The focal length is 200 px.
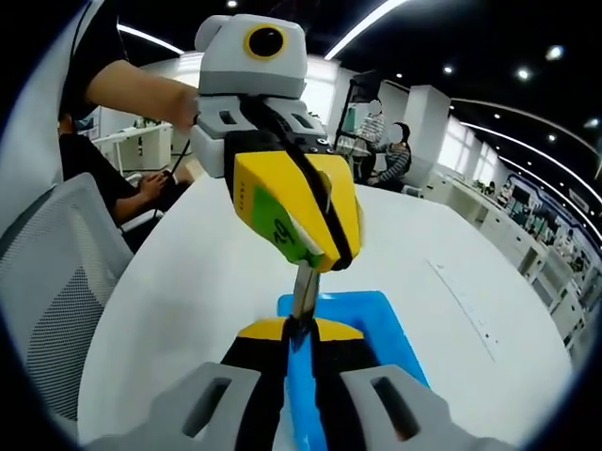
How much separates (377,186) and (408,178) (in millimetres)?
474

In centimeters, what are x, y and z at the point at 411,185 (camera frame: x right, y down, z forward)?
(131.1, -52.8, 208.1)

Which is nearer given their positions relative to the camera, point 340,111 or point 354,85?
point 354,85

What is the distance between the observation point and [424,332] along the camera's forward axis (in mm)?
219

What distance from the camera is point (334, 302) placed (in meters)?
0.199

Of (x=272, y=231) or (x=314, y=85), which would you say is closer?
(x=272, y=231)

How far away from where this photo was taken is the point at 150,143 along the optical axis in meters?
2.194

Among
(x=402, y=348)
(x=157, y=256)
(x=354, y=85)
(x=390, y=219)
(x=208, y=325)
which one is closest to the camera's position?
(x=402, y=348)

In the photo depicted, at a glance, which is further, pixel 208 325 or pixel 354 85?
pixel 354 85

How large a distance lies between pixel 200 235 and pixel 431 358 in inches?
16.06

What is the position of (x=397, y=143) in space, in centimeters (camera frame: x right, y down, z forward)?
(99.3, -90.0, 175.7)

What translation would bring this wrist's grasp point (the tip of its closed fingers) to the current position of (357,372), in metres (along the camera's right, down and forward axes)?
(0.016, -0.011, -0.070)

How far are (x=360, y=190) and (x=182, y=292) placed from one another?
65.7 centimetres

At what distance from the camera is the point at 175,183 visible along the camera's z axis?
85.9 cm

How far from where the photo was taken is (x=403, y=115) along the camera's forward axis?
375.5 centimetres

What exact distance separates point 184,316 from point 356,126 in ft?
6.385

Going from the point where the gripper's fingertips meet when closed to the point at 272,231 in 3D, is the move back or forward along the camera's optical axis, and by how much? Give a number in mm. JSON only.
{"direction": "back", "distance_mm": 58}

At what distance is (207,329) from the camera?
18.2 centimetres

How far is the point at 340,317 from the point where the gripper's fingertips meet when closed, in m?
0.108

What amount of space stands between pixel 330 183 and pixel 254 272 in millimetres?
228

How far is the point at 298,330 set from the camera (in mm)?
99

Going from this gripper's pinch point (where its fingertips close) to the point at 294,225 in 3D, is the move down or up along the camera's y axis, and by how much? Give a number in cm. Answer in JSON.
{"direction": "up", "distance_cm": 6.3}

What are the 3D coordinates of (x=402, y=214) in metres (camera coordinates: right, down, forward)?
(0.327, -0.049, 0.590)

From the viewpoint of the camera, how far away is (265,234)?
71mm

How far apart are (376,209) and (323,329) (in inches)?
21.46

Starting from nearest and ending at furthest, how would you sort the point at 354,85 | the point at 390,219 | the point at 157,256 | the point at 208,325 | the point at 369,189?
1. the point at 208,325
2. the point at 157,256
3. the point at 390,219
4. the point at 369,189
5. the point at 354,85

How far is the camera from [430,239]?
1.573 ft
